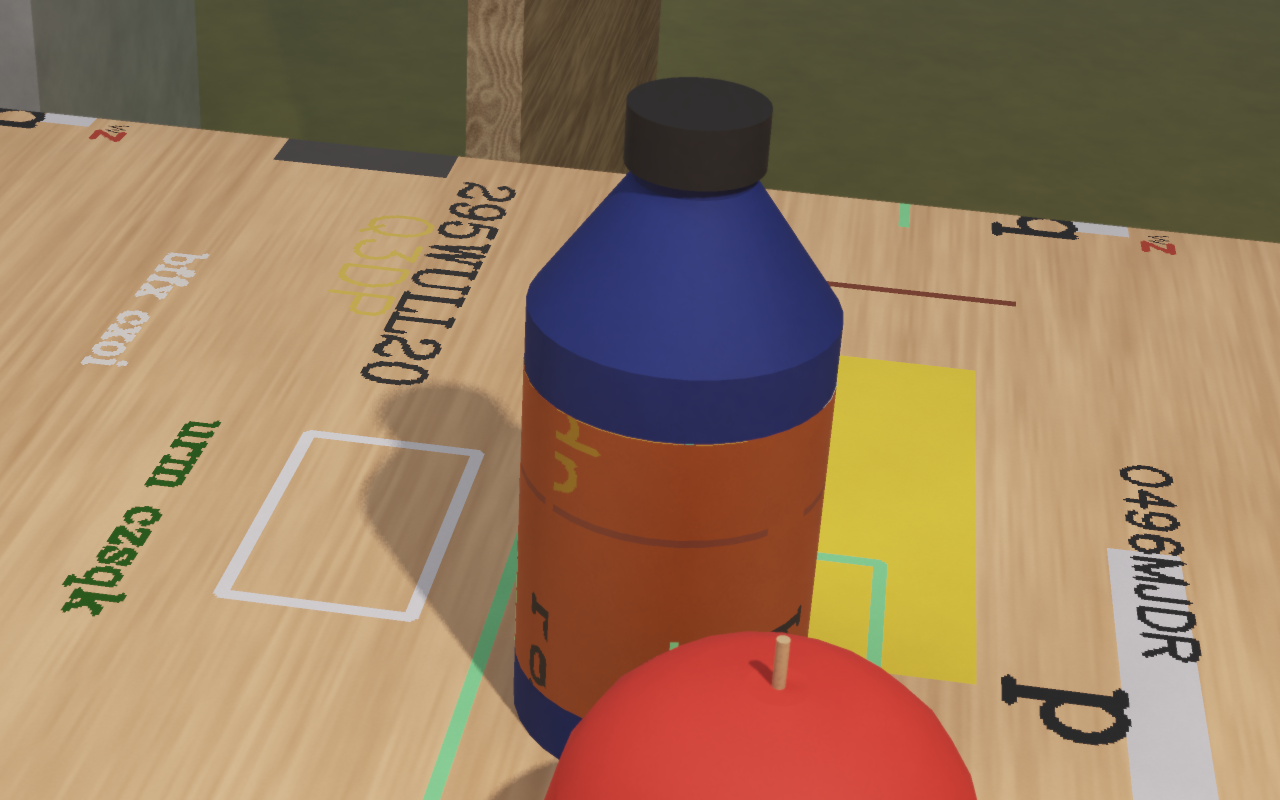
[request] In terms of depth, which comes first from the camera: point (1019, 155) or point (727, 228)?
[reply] point (727, 228)
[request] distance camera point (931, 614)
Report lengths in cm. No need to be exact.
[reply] 54
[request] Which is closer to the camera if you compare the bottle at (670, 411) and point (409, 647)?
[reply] bottle at (670, 411)
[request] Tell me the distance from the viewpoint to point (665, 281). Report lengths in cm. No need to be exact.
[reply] 42
